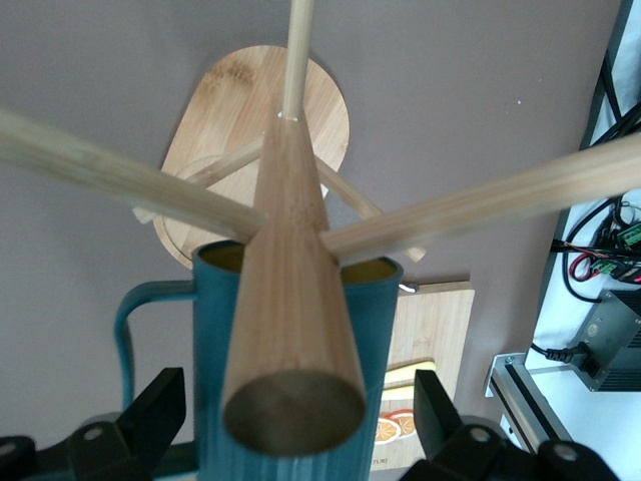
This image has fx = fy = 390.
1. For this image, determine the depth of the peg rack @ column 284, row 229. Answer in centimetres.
9.4 cm, roughly.
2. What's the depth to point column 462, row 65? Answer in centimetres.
Point column 462, row 65 sits about 31.3 cm away.
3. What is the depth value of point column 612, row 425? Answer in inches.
Estimated at 24.4 in.
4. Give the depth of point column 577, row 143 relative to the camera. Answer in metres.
It's roughly 0.355 m from the lens.
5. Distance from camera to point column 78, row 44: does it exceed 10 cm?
yes
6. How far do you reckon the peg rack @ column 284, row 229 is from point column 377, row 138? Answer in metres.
Around 0.264 m.
